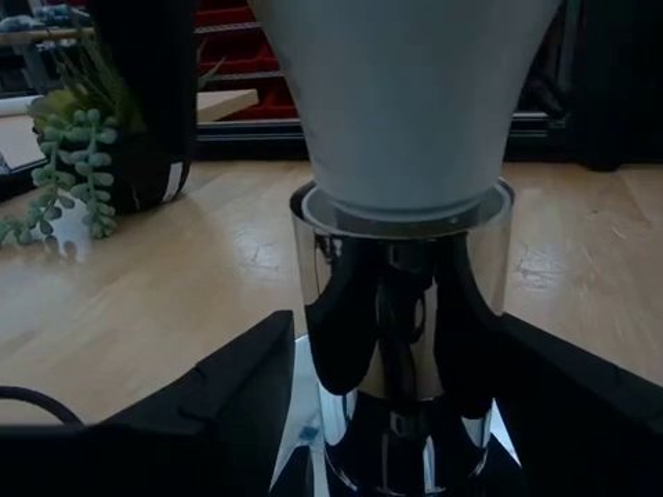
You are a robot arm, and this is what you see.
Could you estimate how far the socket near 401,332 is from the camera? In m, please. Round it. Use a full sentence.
The socket near 401,332 appears at a camera distance of 0.08 metres.
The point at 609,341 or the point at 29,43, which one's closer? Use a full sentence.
When the point at 29,43 and the point at 609,341 are compared by distance to the camera, the closer is the point at 609,341.
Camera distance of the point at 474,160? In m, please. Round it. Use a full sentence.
The estimated depth of the point at 474,160 from the camera is 0.07 metres.
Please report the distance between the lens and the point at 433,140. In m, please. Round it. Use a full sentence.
The scene depth at the point at 433,140 is 0.07 metres.
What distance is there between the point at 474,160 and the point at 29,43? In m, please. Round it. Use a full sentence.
The point at 29,43 lies at a distance from the point at 474,160 of about 2.88 metres.
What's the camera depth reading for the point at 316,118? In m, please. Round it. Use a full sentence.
Looking through the camera, the point at 316,118 is about 0.07 metres away.
